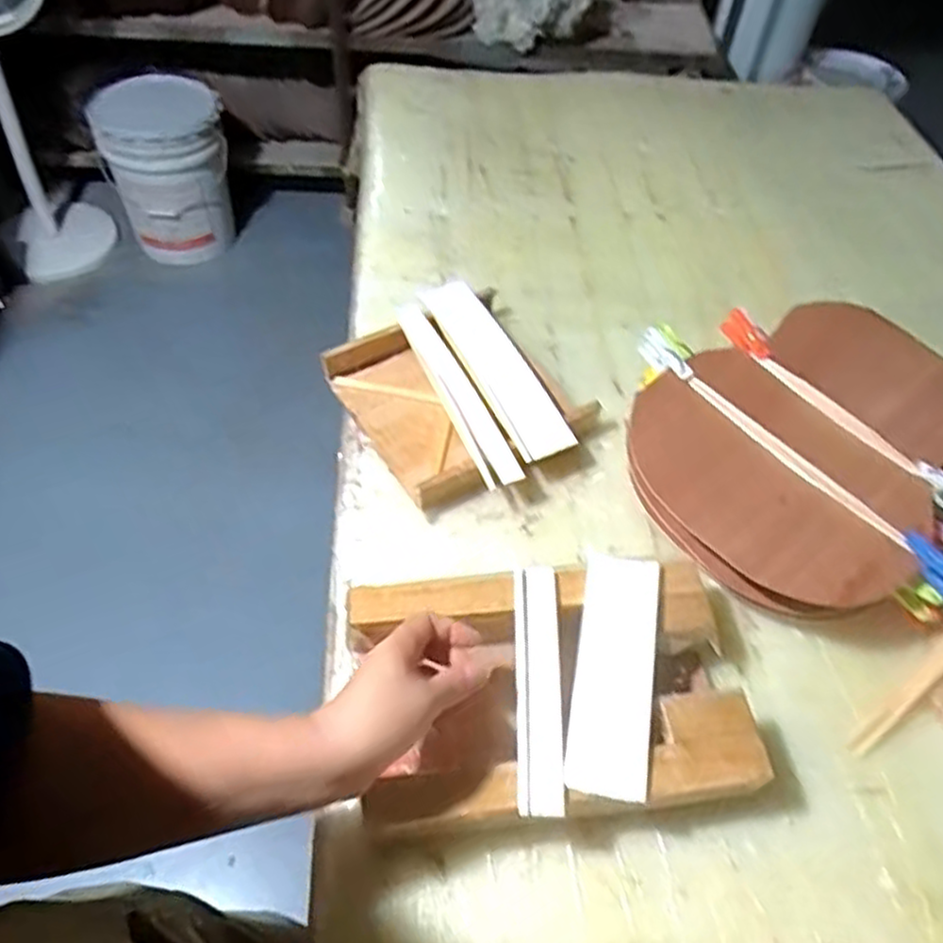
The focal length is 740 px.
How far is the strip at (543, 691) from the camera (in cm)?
51.7
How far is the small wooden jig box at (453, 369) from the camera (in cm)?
73.2
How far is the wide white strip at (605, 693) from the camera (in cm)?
52.3
